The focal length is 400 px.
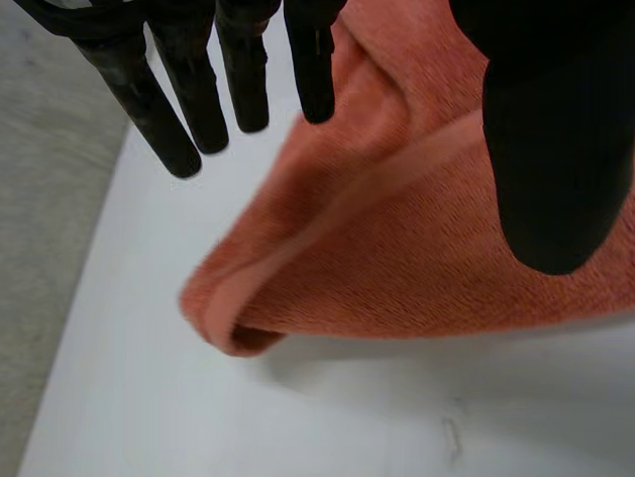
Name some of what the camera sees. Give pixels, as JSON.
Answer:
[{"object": "cloth", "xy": [417, 228]}]

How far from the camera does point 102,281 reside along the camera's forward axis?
50.4 cm

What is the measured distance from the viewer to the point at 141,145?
58.8cm

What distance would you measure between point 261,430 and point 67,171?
546mm

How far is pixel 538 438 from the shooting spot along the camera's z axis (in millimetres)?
135

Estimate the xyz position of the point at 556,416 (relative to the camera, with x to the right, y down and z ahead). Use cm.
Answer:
(8.2, 6.1, 13.4)

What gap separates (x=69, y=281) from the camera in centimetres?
56.8

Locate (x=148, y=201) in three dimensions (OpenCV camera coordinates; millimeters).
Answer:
(-205, -45, 482)

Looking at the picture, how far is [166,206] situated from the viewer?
0.439 metres

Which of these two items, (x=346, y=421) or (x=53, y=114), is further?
(x=53, y=114)

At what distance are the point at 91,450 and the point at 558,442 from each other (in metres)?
0.392

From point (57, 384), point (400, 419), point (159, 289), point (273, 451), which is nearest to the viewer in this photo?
point (400, 419)

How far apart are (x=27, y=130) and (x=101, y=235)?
7.05 inches

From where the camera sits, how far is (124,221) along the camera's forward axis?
1.706 feet

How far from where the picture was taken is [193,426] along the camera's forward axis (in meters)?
0.261

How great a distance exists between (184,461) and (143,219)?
0.299m

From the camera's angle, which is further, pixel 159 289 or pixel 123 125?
pixel 123 125

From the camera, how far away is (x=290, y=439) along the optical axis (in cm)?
20.1
